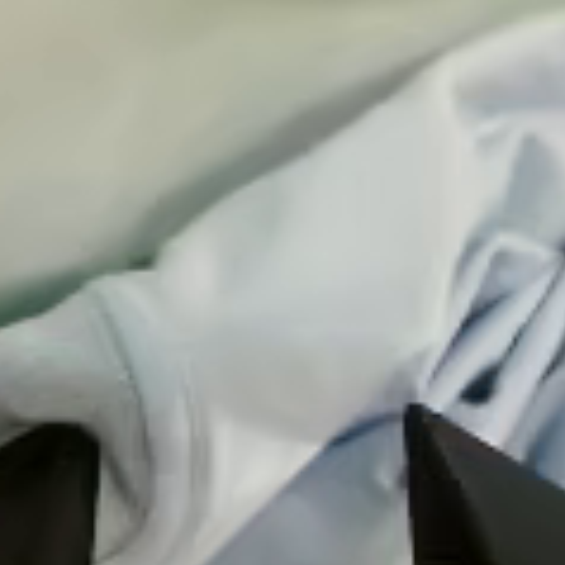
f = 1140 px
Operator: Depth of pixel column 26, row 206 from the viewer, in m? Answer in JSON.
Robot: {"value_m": 0.153}
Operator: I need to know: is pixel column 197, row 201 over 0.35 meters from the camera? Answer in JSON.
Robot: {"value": false}
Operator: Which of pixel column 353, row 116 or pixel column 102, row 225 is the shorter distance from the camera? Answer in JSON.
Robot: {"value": "pixel column 102, row 225"}
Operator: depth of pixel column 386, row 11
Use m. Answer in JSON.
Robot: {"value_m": 0.189}
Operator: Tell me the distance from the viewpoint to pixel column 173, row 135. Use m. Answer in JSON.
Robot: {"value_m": 0.167}
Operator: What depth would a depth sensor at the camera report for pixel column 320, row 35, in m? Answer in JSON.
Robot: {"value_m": 0.180}
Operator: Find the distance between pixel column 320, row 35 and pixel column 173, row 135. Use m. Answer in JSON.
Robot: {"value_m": 0.031}
